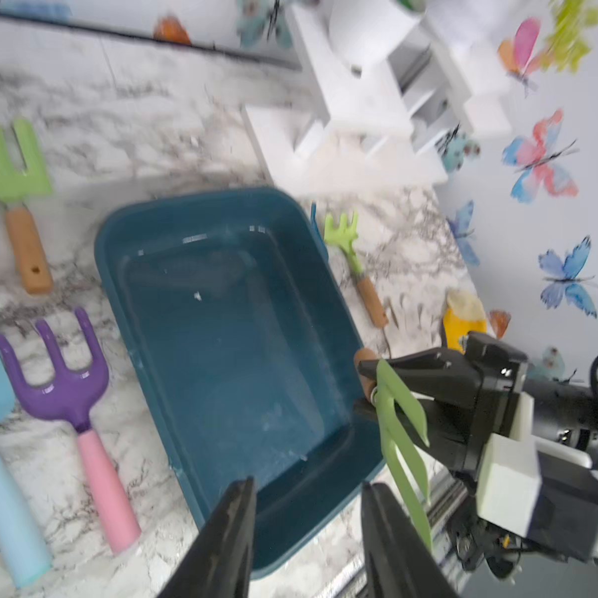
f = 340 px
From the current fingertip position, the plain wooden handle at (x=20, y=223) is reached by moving 0.270 metres left, 0.010 metres up and 0.253 metres forward.
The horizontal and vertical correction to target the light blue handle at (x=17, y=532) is 0.228 metres left and 0.180 metres down.
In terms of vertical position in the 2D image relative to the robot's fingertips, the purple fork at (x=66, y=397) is further up.
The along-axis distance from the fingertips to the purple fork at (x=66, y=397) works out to 0.180 metres.
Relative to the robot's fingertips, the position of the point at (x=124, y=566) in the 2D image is lower.
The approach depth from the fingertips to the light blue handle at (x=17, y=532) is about 0.097 metres.
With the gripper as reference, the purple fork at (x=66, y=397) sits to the left.
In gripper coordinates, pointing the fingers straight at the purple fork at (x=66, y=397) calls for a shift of 0.223 metres left and 0.125 metres down.
